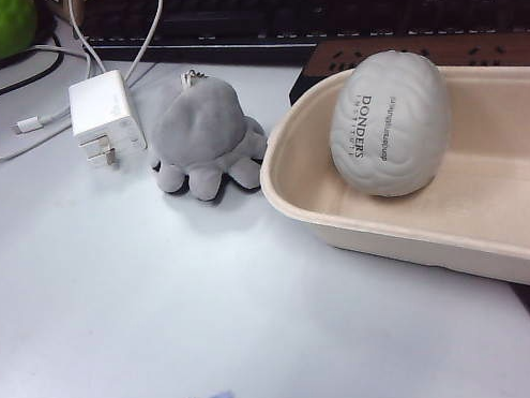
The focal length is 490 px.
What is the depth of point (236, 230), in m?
0.291
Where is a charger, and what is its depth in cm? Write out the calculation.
Position in the image: (106, 130)
Edge pixels: (73, 131), (134, 107)
Apparent size = sqrt((134 - 73)^2 + (131 - 107)^2) = 66 px
Physical size ≈ 4.5 cm
Distance = focal length * physical size / apparent size = 490 * 4.5 / 66 = 33.4 cm
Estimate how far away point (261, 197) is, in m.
0.304
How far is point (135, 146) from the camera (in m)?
0.358
